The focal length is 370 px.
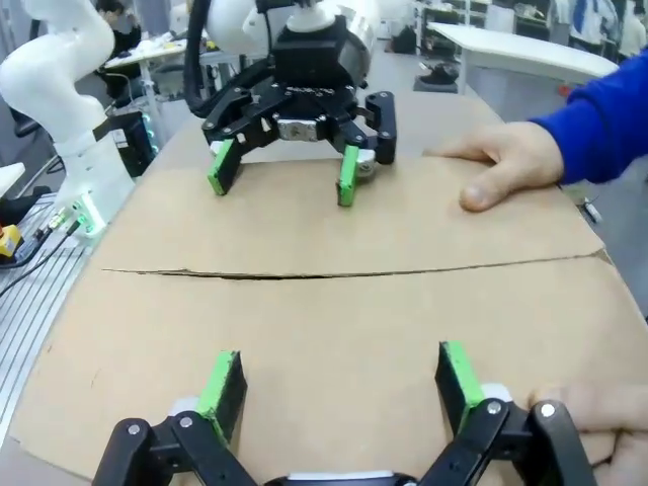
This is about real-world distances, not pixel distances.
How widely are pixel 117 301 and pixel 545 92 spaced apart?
4.034 metres

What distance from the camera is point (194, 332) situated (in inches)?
6.31

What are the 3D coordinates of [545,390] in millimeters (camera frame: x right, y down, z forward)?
(91, 57, 124)

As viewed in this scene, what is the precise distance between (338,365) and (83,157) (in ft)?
1.984

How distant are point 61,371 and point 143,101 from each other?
221.0cm

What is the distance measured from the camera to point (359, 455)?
118 millimetres

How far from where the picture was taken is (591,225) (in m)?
1.700

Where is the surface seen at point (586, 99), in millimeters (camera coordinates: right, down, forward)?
(229, -133, 241)

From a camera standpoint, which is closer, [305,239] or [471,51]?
[305,239]

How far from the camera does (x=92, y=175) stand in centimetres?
55.2

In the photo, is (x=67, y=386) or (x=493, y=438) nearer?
(x=493, y=438)

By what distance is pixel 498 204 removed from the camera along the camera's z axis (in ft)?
0.789

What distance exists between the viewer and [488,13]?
3.347 meters

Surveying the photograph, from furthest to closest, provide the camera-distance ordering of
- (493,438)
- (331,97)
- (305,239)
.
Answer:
(331,97) > (305,239) > (493,438)

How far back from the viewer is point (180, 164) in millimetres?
510

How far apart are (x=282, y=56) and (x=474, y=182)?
173 mm

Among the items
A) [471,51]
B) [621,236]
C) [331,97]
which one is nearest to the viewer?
[331,97]

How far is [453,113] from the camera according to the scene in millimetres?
606

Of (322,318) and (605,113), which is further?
(605,113)

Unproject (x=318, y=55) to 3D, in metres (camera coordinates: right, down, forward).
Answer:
(-0.005, -0.150, 0.251)

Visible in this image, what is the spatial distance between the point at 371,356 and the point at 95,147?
24.04 inches

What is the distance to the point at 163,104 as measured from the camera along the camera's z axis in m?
1.907

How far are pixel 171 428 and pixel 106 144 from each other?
62.3 centimetres
